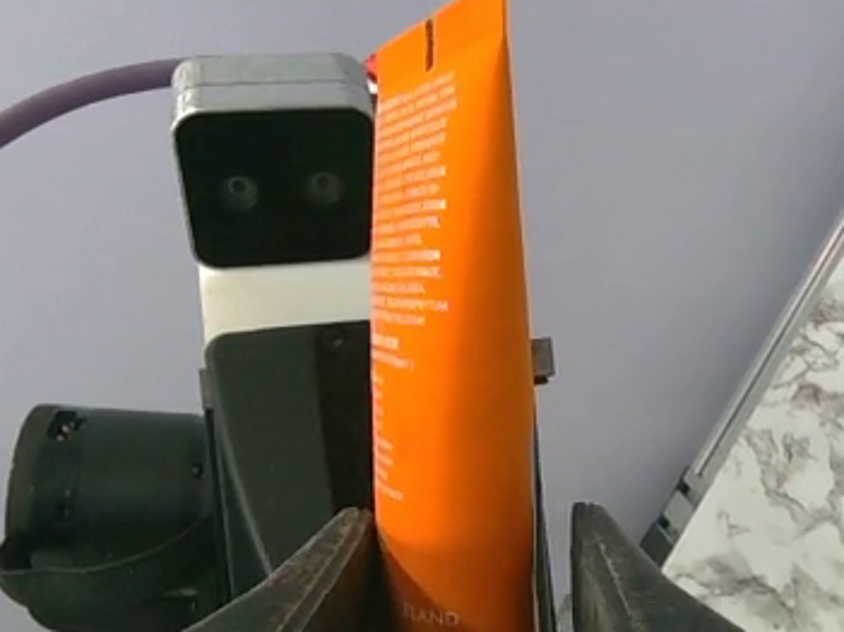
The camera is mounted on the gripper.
1. How far is the tube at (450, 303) from the end of the gripper fingers?
The fingertips are 4.3 centimetres from the tube.
